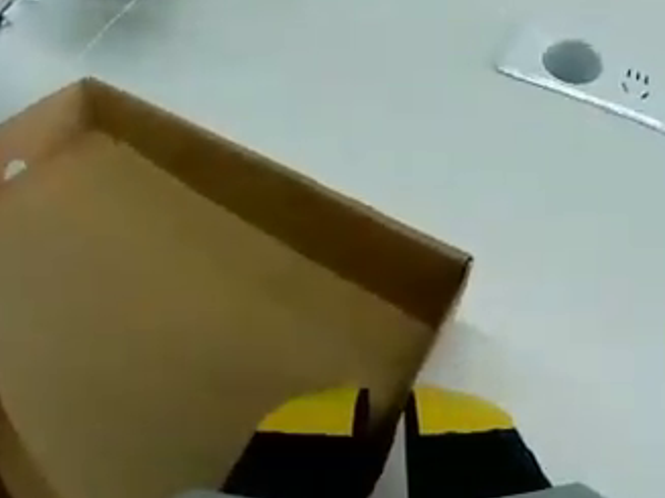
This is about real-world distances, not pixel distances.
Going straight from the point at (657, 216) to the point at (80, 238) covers 31.1 cm.
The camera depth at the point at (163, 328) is 17.8 cm.
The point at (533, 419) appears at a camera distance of 16.2 cm.
